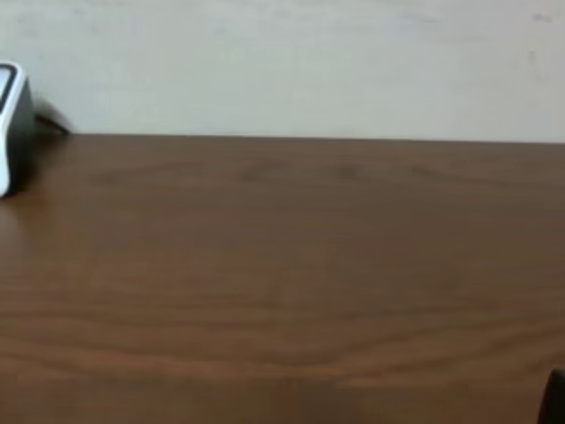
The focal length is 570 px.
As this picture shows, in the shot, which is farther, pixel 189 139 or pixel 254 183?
pixel 189 139

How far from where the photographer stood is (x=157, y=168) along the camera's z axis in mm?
542

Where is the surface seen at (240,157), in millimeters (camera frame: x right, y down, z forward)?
(-43, -54, 570)

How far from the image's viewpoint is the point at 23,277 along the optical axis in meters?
0.386

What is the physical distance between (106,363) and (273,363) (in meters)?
0.097

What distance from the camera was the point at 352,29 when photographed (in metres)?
0.573

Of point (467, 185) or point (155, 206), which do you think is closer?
point (155, 206)

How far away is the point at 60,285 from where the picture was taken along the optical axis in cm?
37.9

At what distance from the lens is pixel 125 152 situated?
1.874 ft

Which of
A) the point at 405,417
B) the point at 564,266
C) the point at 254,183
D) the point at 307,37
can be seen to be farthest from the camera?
the point at 307,37

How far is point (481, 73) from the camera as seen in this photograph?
60.2cm

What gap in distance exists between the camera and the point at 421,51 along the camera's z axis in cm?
58.8

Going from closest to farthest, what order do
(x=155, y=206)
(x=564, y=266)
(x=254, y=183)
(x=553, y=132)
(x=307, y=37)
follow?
(x=564, y=266) < (x=155, y=206) < (x=254, y=183) < (x=307, y=37) < (x=553, y=132)

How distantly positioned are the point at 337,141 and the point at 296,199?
5.43 inches

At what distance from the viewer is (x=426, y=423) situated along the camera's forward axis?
300mm

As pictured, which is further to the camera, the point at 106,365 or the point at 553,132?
the point at 553,132

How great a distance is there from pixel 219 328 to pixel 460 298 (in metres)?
0.164

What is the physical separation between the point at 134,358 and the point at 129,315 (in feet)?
0.128

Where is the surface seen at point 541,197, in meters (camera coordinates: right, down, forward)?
(0.231, -0.012, 0.529)

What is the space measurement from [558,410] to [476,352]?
27.0 cm

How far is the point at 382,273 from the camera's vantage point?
415 mm

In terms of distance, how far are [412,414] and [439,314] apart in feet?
0.298

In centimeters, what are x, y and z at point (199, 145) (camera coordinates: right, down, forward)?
(-8.7, -6.9, 59.2)
